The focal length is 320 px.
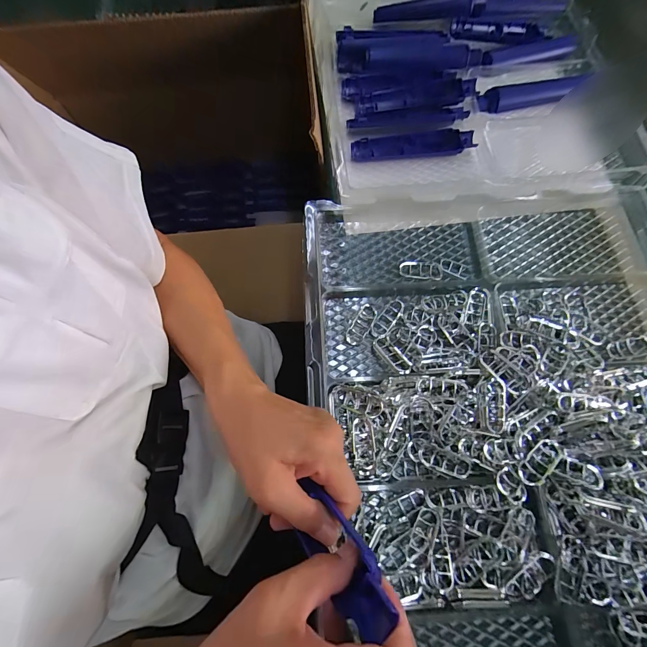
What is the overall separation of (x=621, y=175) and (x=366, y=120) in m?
0.353

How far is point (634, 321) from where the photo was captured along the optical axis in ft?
1.273

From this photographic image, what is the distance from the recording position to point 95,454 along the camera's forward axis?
0.241m

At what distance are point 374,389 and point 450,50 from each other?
0.527 m

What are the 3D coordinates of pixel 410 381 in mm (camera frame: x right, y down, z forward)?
(91, 61, 340)

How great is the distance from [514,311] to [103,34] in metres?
0.925

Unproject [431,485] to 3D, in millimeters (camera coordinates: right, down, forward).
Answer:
(106, 159, 318)

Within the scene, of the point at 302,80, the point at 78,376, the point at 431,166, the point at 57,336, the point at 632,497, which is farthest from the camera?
the point at 302,80

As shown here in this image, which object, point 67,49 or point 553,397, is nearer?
point 553,397

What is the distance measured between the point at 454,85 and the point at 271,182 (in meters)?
0.528

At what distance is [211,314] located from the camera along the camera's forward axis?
337 mm

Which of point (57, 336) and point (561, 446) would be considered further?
point (561, 446)

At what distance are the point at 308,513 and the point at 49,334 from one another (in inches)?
8.34

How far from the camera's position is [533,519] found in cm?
30.4

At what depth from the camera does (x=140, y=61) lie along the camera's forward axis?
0.686 metres

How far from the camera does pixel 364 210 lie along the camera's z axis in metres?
0.415

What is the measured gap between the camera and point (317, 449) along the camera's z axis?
0.776 ft

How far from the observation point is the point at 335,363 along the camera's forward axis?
0.369 metres

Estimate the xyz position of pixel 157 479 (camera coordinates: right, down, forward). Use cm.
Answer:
(-14.7, 13.8, 28.6)

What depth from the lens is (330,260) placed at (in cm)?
40.8

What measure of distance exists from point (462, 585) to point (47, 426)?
1.198ft

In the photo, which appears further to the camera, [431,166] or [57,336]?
[431,166]

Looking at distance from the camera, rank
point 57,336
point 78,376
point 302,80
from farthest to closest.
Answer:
point 302,80 → point 78,376 → point 57,336
